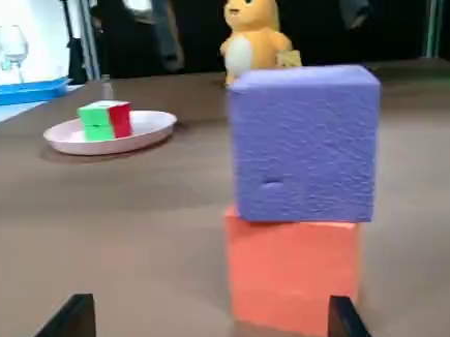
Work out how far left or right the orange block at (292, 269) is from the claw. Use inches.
1.4 inches to the right

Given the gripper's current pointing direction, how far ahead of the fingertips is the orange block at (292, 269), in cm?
3.5 centimeters

